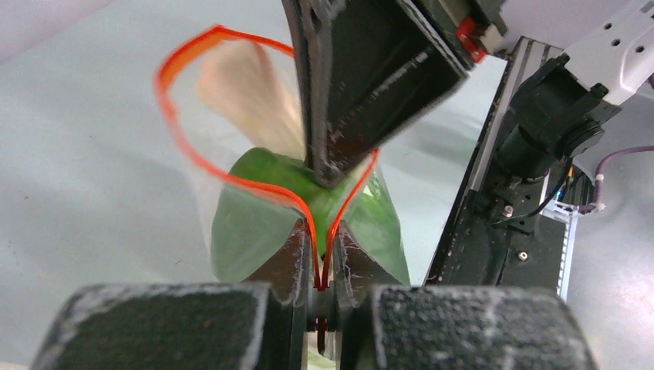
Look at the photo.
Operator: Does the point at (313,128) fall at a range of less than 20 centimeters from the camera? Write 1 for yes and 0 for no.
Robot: 1
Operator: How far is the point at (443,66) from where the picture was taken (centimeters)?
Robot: 12.6
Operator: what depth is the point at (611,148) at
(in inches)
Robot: 18.5
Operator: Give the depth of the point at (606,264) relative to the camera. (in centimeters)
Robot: 37.7
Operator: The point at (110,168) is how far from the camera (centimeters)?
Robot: 42.1
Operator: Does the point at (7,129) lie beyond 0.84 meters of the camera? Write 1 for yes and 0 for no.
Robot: 0
